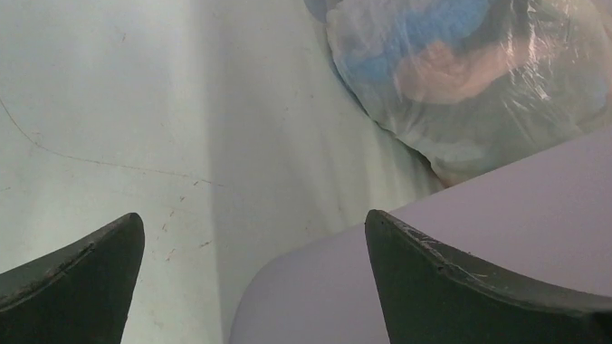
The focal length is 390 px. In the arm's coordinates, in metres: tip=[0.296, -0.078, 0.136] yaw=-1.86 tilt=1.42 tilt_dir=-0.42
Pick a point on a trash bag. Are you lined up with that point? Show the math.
Trash bag: at (484, 62)
Where the gripper would land if lowered straight down: (117, 279)
Error right in the image ≈ 0.280 m
Error up in the image ≈ 0.230 m
Image right, in the arm's axes = (cos(yaw), sin(yaw)) = (cos(-1.86), sin(-1.86)) = (-0.285, -0.958)
Image up, in the arm's axes = (-sin(yaw), cos(yaw)) = (0.958, -0.285)
Move = error right × image right + error up × image up = 0.280 × (-0.285, -0.958) + 0.230 × (0.958, -0.285) = (0.141, -0.334) m
Target = tip + move = (0.296, -0.078) + (0.141, -0.334) = (0.437, -0.412) m
Distance to move = √(0.141² + (-0.334)²) = 0.363 m
Lined up (within 0.02 m)? 0.363 ≥ 0.02, so no
